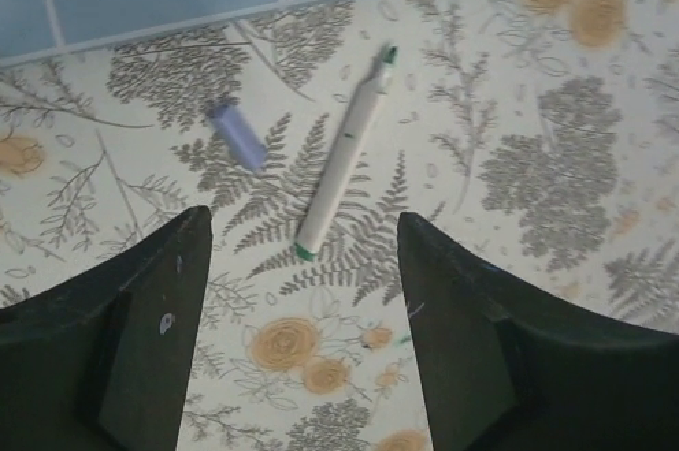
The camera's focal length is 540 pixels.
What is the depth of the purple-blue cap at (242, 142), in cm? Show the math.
Physical size ≈ 3.2 cm
Endpoints: (217, 108), (260, 167)
Size in the image = sqrt((260 - 217)^2 + (167 - 108)^2) = 73 px
Depth = focal length * physical size / size in the image = 540 * 3.2 / 73 = 23.7 cm
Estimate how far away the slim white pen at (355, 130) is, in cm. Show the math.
Physical size ≈ 11.2 cm
Endpoints: (301, 257), (391, 46)
Size in the image = sqrt((391 - 301)^2 + (257 - 46)^2) = 229 px
Depth = focal length * physical size / size in the image = 540 * 11.2 / 229 = 26.4 cm
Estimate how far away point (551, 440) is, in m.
0.061
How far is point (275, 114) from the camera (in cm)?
24.1
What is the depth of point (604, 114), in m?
0.291
